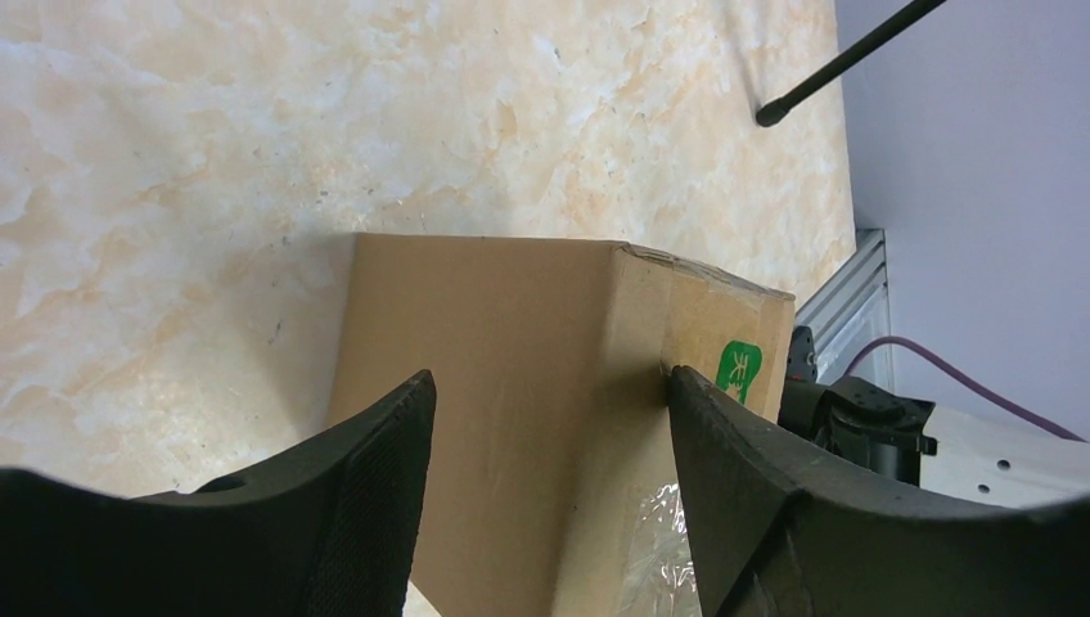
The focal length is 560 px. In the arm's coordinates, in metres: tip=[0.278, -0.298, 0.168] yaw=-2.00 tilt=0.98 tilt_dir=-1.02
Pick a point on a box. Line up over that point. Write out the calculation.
Box: at (550, 324)
Where the gripper would land: (554, 380)
Gap right in the image ≈ -0.003 m
Gap up in the image ≈ 0.015 m
Image right, in the arm's axes = (cos(yaw), sin(yaw)) = (cos(-2.00), sin(-2.00)) = (-0.416, -0.909)
Image up, in the arm's axes = (-sin(yaw), cos(yaw)) = (0.909, -0.416)
Move = gap right × image right + gap up × image up = -0.003 × (-0.416, -0.909) + 0.015 × (0.909, -0.416) = (0.015, -0.004) m
Goal = tip + move = (0.278, -0.298) + (0.015, -0.004) = (0.293, -0.302) m
Distance to move = √(0.015² + (-0.004)²) = 0.016 m
Already lined up (within 0.02 m)? 0.016 < 0.02, so yes
